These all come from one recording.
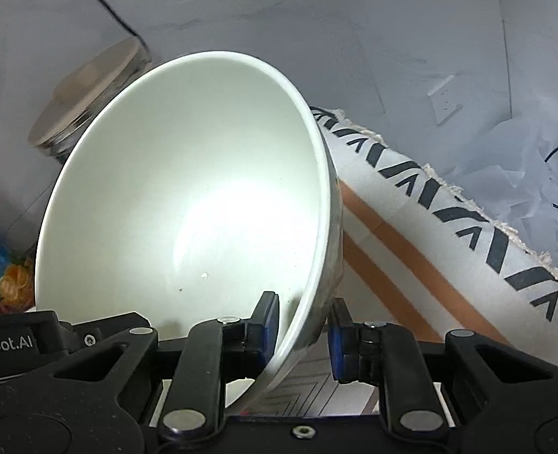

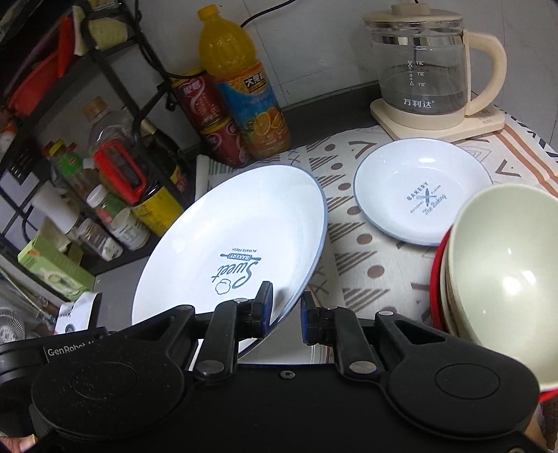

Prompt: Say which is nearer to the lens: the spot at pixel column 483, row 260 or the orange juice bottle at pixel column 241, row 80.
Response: the spot at pixel column 483, row 260

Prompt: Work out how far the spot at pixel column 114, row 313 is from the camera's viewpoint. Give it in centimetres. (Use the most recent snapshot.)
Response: 35.5 centimetres

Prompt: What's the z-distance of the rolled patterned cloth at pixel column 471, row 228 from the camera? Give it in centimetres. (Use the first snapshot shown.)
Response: 29.3 centimetres

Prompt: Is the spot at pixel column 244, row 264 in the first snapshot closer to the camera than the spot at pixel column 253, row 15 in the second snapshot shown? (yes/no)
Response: yes

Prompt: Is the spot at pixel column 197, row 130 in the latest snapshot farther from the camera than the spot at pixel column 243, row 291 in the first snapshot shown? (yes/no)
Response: yes

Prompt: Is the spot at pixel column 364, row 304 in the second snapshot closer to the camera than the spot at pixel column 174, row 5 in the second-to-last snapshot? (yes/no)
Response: yes

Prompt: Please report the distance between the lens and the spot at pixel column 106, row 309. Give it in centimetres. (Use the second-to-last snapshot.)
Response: 17.3 centimetres

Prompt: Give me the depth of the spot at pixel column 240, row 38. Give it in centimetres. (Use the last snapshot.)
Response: 29.0 centimetres

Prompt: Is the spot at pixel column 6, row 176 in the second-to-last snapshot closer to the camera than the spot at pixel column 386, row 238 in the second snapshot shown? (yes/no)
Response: no

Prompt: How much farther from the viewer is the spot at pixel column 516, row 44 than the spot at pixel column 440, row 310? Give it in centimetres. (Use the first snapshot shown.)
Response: 45.9 centimetres

